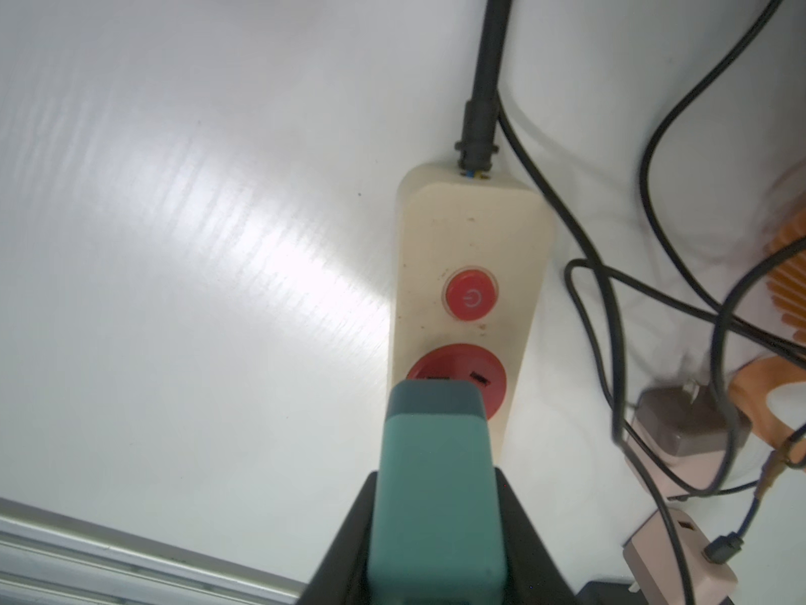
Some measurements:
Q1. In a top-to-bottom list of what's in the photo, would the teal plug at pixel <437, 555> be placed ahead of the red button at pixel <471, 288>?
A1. no

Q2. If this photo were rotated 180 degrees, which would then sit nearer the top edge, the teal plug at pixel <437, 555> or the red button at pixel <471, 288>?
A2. the teal plug

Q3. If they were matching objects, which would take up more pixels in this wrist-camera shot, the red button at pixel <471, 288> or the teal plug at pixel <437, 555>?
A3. the teal plug

